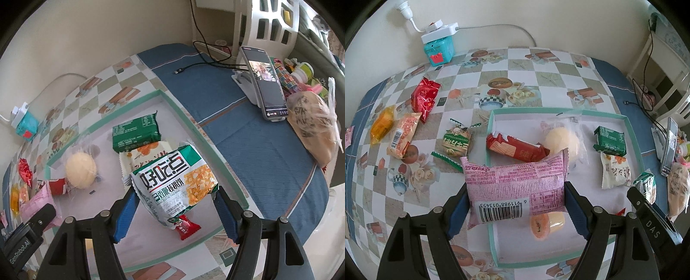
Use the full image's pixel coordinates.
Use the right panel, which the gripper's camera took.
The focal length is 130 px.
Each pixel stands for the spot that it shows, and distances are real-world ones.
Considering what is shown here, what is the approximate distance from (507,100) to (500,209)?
20.7 cm

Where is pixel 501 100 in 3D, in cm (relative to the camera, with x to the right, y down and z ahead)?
(-3.1, -9.1, 24.4)

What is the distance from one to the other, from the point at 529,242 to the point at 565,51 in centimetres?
50.4

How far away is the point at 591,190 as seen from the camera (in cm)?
18.3

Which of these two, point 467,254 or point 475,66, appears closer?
point 467,254

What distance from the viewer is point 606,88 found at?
0.284 meters

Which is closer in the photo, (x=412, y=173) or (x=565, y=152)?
(x=565, y=152)

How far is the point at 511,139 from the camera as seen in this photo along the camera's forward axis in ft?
0.535

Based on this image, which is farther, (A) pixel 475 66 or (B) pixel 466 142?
(A) pixel 475 66

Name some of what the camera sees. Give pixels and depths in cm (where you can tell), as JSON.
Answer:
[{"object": "green packet", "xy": [610, 141], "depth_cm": 19.0}, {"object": "orange packet", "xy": [381, 125]}, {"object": "checked tablecloth", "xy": [539, 71], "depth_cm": 28.7}, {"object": "green-labelled sweet", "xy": [456, 143], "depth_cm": 18.5}, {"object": "red foil packet", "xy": [424, 98], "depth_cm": 20.5}, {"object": "teal-edged tray", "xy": [633, 138]}]

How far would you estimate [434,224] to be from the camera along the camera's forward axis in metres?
0.055

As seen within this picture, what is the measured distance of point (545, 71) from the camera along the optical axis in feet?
0.943

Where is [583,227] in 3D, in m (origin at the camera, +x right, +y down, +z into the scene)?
(0.041, 0.049, 0.063)

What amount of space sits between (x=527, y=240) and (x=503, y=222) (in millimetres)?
45

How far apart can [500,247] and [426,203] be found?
134mm

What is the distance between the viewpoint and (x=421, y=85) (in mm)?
194

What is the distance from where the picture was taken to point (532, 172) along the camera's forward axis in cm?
9.9

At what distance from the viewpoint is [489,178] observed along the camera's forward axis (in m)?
0.094
